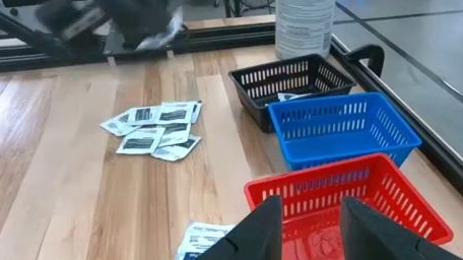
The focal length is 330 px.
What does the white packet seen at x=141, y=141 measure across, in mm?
50

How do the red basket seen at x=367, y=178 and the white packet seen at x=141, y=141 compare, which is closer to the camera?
red basket

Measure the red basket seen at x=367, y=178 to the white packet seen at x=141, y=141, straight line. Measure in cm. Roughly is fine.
29

